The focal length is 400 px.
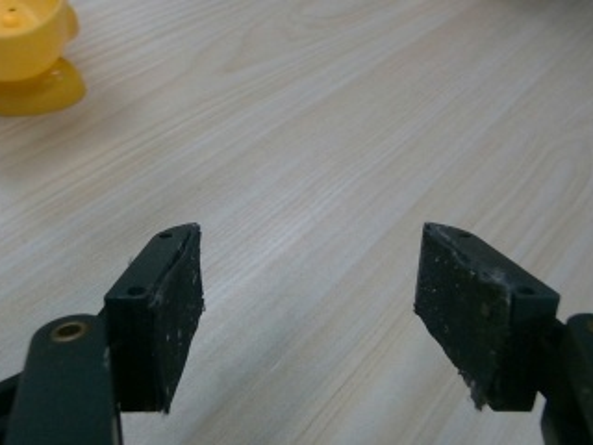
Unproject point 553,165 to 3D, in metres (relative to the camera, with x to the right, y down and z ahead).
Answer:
(0.155, -0.034, 0.249)

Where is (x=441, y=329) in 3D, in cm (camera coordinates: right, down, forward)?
(3.3, 2.4, 9.2)

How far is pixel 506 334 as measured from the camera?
7.1cm

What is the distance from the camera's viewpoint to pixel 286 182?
204 millimetres

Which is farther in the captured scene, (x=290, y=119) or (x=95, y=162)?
(x=290, y=119)

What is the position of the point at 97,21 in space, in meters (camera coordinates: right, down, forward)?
(-0.127, -0.129, 0.250)

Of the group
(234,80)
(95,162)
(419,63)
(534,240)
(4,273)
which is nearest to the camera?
(4,273)

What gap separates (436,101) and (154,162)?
18.2cm

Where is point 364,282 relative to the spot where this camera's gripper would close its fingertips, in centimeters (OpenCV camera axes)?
(2.5, 1.9, 6.6)

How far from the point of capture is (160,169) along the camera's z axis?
0.193 metres

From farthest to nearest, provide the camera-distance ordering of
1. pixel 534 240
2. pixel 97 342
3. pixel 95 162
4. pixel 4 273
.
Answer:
pixel 534 240, pixel 95 162, pixel 4 273, pixel 97 342

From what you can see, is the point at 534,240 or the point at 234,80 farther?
the point at 234,80

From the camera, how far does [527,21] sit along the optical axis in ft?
1.168

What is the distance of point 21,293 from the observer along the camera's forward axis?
0.148m

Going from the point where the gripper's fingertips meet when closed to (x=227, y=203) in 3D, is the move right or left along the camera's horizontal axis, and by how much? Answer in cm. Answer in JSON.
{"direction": "left", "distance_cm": 3.7}

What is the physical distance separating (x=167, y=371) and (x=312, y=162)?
0.157 metres

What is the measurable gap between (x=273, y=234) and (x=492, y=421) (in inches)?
4.50

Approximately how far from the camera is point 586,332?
0.064 m

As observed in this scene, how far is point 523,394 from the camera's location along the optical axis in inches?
2.91

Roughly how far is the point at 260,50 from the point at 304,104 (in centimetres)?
5.6

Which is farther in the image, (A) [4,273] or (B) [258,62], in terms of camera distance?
(B) [258,62]

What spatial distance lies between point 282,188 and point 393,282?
0.070 m

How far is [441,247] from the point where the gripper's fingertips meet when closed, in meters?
0.036

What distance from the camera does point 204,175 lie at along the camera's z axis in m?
0.197

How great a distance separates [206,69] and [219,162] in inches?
2.97

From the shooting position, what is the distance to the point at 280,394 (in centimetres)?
14.7

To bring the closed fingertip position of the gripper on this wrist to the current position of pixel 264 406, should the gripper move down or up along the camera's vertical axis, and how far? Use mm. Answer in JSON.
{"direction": "down", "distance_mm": 58}
